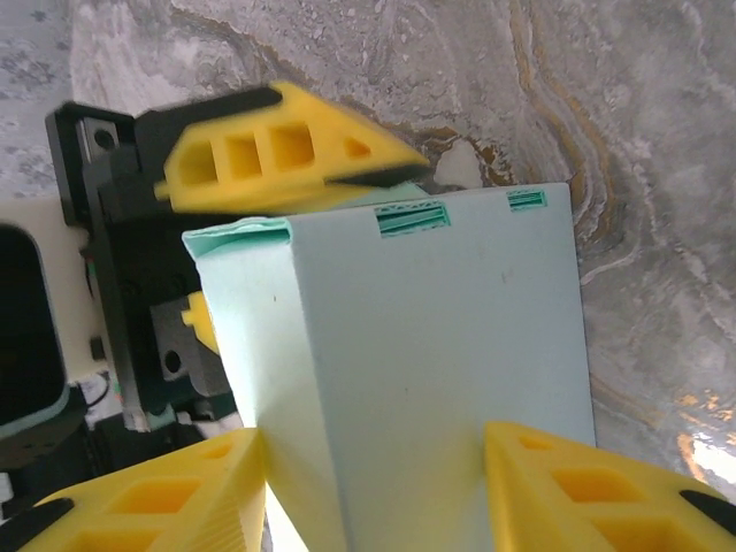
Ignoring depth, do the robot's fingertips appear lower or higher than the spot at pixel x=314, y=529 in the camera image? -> Higher
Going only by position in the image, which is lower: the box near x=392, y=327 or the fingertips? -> The fingertips
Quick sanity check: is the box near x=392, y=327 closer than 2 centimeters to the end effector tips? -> No
